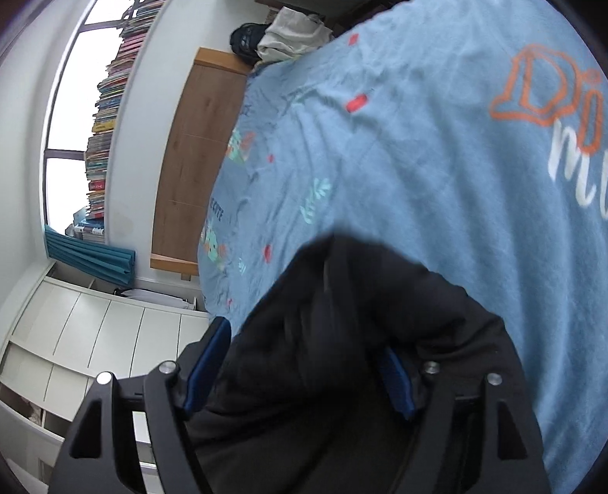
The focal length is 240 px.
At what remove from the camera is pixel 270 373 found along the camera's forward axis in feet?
0.334

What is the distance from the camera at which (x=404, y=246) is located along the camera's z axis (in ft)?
0.629

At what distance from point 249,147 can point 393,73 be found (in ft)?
2.679

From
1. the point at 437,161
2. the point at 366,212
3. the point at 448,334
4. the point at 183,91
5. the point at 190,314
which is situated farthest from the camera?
the point at 190,314

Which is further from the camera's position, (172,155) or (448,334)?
(172,155)

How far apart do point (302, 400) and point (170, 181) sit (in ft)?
5.203

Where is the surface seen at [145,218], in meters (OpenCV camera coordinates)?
(-1.137, -0.214, 1.433)

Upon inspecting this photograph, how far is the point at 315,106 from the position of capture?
437mm

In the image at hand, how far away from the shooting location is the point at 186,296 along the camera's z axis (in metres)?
1.871

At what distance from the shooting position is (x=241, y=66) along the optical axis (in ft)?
3.493

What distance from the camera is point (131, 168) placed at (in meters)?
1.225

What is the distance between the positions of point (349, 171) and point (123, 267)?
184.8 cm

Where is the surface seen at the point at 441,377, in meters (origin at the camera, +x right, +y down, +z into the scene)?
(0.047, 0.044, 0.063)

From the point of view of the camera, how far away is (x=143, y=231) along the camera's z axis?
1.475m

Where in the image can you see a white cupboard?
(83, 344)

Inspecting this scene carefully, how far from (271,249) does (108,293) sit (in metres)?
1.967

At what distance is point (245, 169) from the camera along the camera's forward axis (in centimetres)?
94.6

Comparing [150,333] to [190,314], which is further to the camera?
[190,314]
